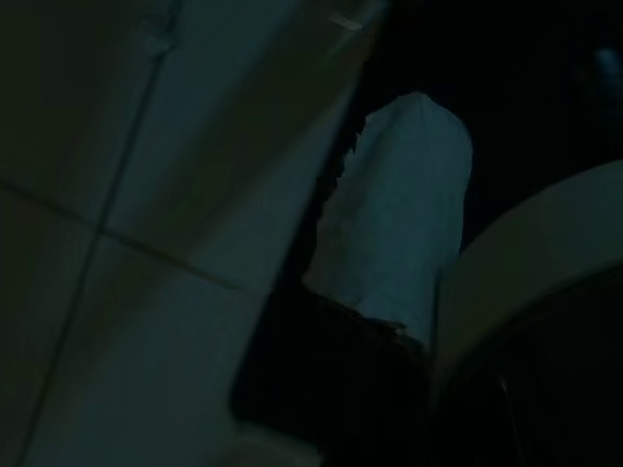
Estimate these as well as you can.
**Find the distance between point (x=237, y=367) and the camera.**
69 centimetres.

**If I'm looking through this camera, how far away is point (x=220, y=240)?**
66 centimetres.

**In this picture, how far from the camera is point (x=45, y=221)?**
68 centimetres.

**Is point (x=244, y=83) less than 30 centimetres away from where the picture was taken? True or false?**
False.

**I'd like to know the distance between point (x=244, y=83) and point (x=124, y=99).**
13 centimetres.

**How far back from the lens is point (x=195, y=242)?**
67 centimetres.

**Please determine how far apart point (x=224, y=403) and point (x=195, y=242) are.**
19 centimetres.

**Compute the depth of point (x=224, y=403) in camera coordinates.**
69 centimetres.

